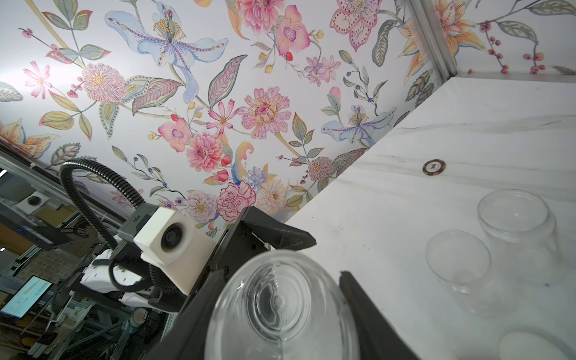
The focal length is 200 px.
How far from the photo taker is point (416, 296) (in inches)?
12.54

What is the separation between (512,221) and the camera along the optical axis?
20.5cm

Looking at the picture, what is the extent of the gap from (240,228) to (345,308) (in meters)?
0.154

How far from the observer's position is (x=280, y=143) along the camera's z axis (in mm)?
650

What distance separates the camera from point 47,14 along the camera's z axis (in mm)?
449

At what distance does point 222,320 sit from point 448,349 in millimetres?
345

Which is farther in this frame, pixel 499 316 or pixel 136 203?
pixel 499 316

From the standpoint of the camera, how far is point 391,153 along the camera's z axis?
1.776ft

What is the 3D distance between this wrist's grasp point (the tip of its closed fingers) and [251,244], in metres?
0.129

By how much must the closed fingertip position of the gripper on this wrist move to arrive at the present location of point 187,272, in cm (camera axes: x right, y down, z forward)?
(-8.4, 3.2, 8.2)

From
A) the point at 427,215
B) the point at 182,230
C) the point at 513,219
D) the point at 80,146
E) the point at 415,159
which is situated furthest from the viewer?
the point at 80,146

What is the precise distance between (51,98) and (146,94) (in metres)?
0.228

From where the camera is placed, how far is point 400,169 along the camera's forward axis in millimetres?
487

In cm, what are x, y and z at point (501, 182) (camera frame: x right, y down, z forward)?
(36.2, 1.6, 33.0)

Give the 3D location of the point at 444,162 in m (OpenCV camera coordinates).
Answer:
(0.340, -0.019, 0.419)

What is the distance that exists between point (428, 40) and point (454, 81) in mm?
129

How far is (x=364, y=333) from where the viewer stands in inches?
2.60

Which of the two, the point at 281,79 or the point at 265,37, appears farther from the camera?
the point at 281,79

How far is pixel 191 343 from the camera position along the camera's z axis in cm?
6.3

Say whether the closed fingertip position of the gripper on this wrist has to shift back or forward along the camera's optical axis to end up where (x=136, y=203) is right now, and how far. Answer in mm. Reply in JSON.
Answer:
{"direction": "forward", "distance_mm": 87}

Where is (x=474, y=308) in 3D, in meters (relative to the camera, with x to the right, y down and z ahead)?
(0.257, 0.169, 0.268)

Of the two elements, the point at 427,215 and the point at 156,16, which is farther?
the point at 156,16

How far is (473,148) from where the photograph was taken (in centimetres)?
39.5

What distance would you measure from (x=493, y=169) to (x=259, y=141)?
1.741ft

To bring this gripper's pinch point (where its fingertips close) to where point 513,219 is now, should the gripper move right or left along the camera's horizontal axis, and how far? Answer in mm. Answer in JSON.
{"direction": "right", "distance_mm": 237}

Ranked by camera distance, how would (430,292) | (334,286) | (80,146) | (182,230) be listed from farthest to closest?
1. (80,146)
2. (430,292)
3. (182,230)
4. (334,286)

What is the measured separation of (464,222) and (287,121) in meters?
0.465
